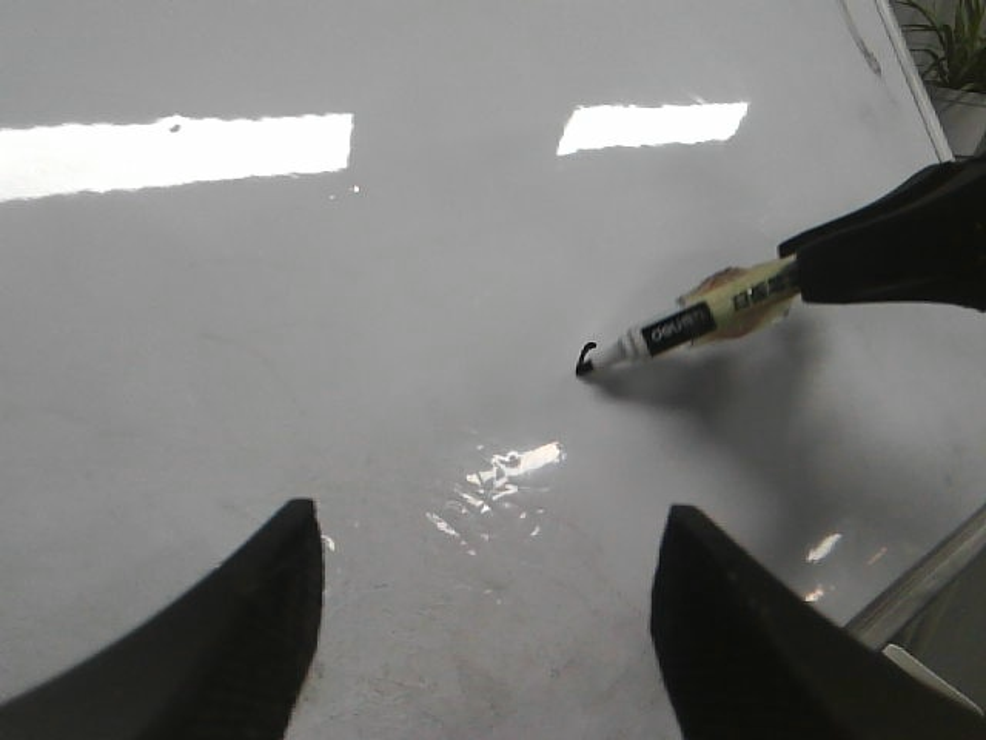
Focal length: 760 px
Input: how far to the short hooked black stroke at (583, 358) from the fingertips
Measure in cm.
Output: around 21.0 centimeters
Input: how far to the marker at (686, 327) from the fingertips
Measure in cm.
Output: around 20.4 centimeters
